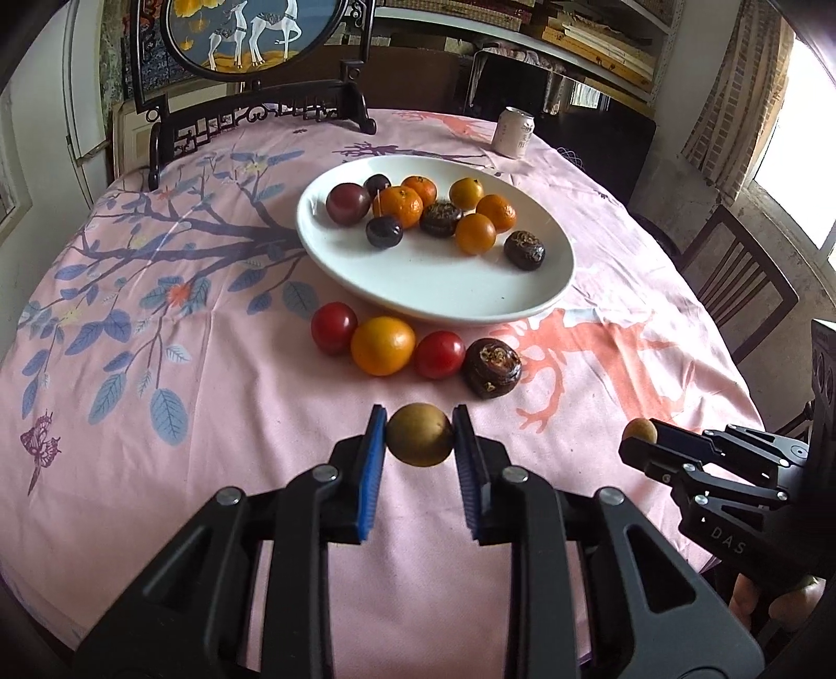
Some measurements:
What's the depth to the round orange citrus? It's about 7.2 inches away.
width of the round orange citrus? It's about 1.5 inches across.
Please estimate how far the worktop at column 219, row 449 lies from the small round tan-brown longan-like fruit at column 419, row 435. Roughly 5.0 inches.
From where this photo was taken, how far away is the small round tan-brown longan-like fruit at column 419, row 435? Somewhere near 4.2 inches.
Say the depth of the worktop. Close to 5.9 inches.
Depth reading at the wide white oval ceramic plate? Somewhere near 9.8 inches.
The dark brown wrinkled flat fruit at column 492, row 367 is how far from the camera? Somewhere near 7.7 inches.
